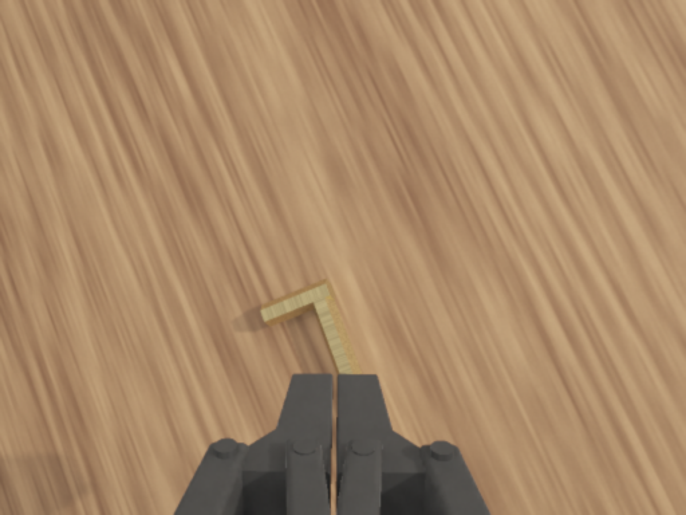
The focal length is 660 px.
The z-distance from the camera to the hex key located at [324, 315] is 22.4 cm.
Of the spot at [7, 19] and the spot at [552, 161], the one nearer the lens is the spot at [552, 161].
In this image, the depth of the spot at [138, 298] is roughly 25.0 cm.
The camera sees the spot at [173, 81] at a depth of 25.1 cm.
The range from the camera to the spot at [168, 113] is 25.1 cm.
